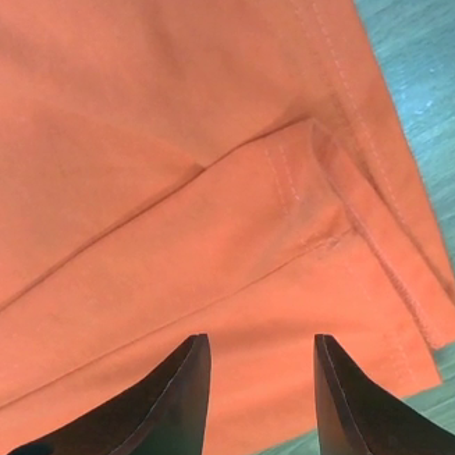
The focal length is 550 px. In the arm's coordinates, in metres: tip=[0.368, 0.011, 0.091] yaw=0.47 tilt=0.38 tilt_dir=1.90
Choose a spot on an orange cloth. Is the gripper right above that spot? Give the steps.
Orange cloth: pixel (113, 148)
Going straight down, the gripper lands at: (255, 237)
Error right in the picture ~ -0.050 m
Error up in the picture ~ 0.037 m
Picture right, in the arm's axes = (cos(yaw), sin(yaw)) = (cos(0.47), sin(0.47)) = (0.892, 0.453)
Picture up, in the arm's axes = (-sin(yaw), cos(yaw)) = (-0.453, 0.892)
Move = error right * picture right + error up * picture up = -0.050 * (0.892, 0.453) + 0.037 * (-0.453, 0.892) = (-0.061, 0.010) m
Goal = tip + move = (0.368, 0.011) + (-0.061, 0.010) = (0.307, 0.021) m
Length of the move = sqrt((-0.061)**2 + 0.010**2) = 0.062 m
Lined up (within 0.02 m)? 0.062 >= 0.02, so no
